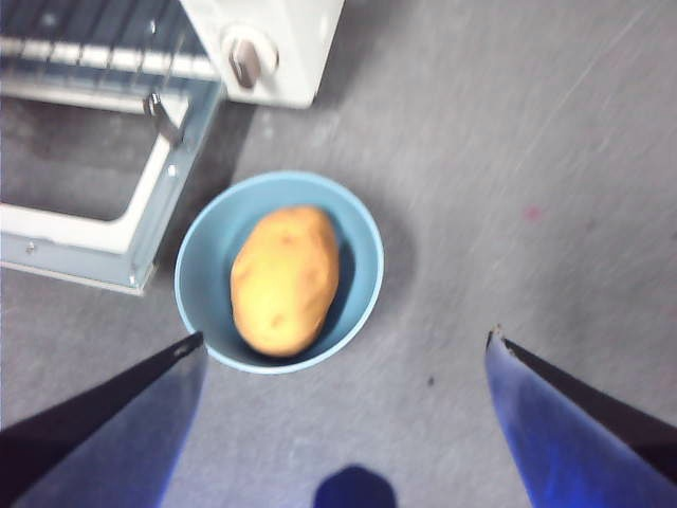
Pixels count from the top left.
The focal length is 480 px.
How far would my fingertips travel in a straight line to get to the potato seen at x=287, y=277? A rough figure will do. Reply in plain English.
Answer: Looks like 138 millimeters.
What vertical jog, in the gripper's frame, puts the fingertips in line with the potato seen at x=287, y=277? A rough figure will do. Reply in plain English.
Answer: Move 37 millimeters down.
